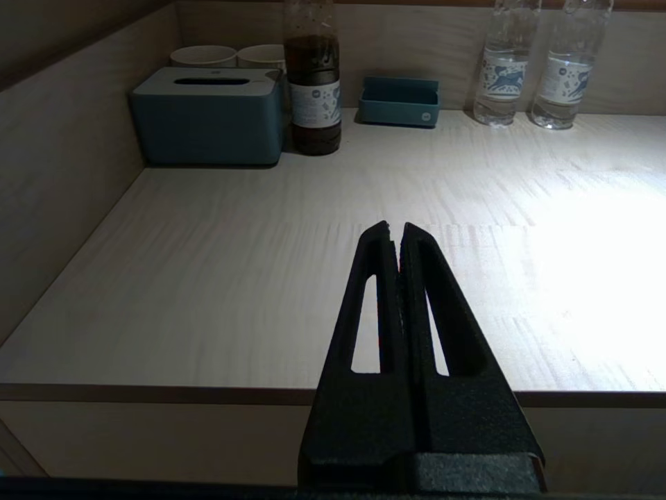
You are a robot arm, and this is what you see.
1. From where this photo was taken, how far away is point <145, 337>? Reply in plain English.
35.0 centimetres.
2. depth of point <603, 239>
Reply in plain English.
Around 44.1 centimetres.
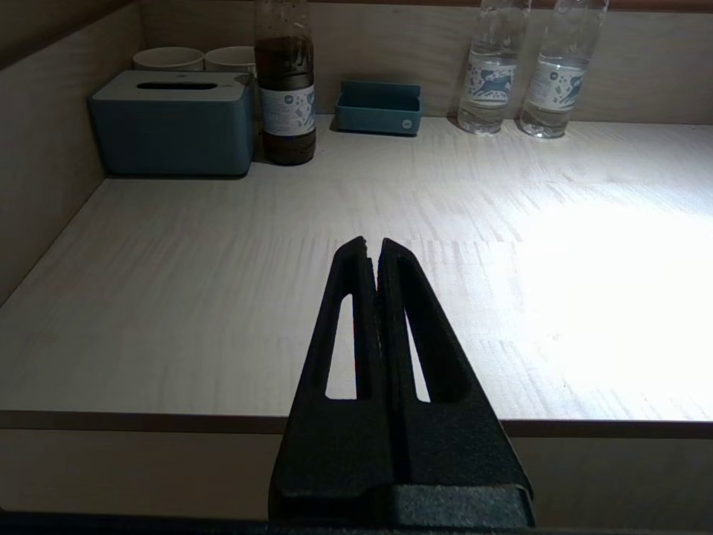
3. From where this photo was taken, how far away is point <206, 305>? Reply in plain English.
38.2 centimetres.
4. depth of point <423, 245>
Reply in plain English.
Around 46.4 centimetres.
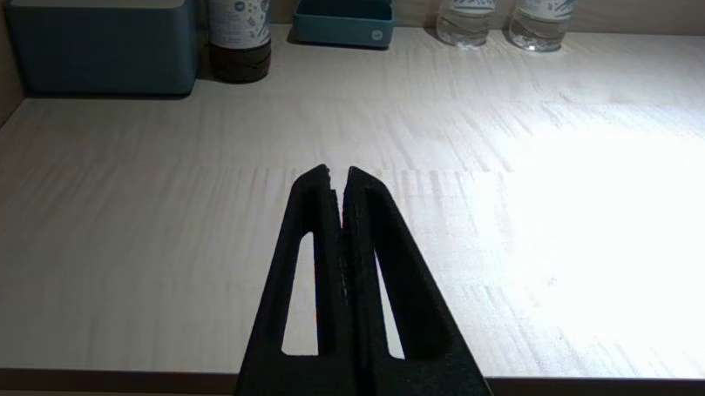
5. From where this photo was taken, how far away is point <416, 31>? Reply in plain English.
73.4 centimetres.
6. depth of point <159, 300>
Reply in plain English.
Around 33.8 centimetres.
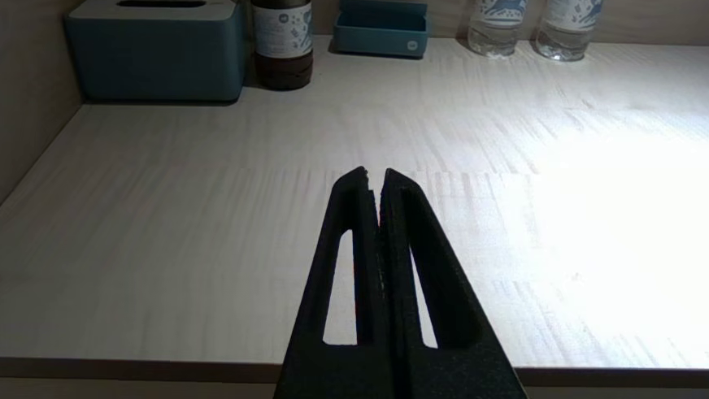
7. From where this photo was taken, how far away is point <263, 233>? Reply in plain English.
39.4 centimetres.
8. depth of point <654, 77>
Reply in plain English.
Around 66.3 centimetres.
